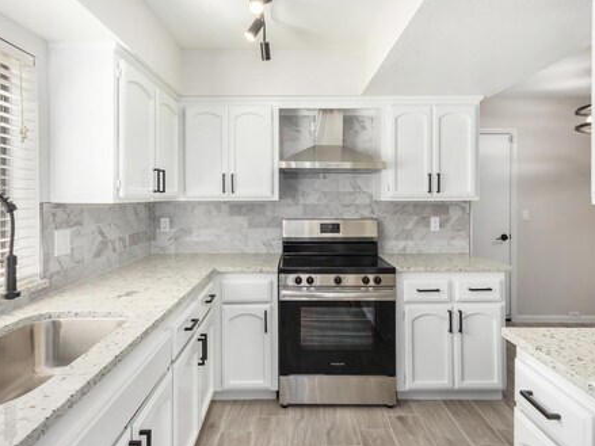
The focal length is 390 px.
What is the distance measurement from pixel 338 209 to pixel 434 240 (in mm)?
827

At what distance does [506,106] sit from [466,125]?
1.69 m

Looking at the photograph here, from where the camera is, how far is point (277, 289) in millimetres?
2619

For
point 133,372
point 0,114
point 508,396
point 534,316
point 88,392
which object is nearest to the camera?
point 88,392

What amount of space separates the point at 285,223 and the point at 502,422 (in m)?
1.91

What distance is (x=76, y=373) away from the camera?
1.03m

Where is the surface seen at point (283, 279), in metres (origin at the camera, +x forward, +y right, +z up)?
(2.54, -0.09, -0.36)

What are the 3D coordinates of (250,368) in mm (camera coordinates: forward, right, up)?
(2640, -311, -947)

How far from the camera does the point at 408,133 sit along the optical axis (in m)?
2.84

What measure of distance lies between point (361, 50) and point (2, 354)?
265cm

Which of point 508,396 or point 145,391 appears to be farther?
point 508,396

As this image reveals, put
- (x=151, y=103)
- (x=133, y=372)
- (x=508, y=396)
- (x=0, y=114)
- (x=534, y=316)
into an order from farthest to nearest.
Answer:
(x=534, y=316), (x=508, y=396), (x=151, y=103), (x=0, y=114), (x=133, y=372)

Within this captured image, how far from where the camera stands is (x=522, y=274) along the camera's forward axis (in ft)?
13.9

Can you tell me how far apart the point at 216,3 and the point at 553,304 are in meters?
4.38

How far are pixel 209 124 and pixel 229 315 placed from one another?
1.38 m

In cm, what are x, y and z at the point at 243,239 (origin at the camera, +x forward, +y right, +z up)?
(319, -44, -12)

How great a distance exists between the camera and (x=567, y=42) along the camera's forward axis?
6.09 feet

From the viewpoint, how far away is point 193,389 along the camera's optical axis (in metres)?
2.07

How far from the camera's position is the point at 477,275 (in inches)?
103

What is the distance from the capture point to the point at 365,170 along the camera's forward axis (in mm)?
2891

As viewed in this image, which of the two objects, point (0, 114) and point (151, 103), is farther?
point (151, 103)

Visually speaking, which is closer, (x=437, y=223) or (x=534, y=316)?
(x=437, y=223)

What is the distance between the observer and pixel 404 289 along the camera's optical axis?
8.62 feet
